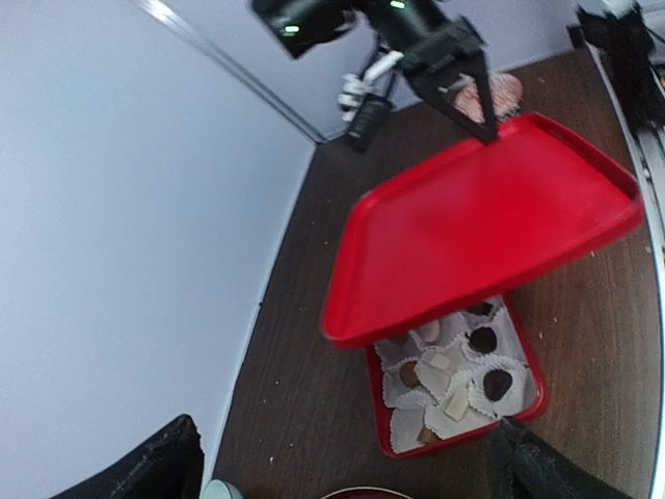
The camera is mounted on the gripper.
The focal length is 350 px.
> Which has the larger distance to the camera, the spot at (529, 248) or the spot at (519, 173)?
Probably the spot at (519, 173).
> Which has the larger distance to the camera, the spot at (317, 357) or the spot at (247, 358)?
Probably the spot at (247, 358).
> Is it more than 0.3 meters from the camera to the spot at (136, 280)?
Yes
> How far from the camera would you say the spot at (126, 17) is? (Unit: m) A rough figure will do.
0.58 meters.
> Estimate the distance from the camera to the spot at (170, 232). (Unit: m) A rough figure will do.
0.66 meters or so.
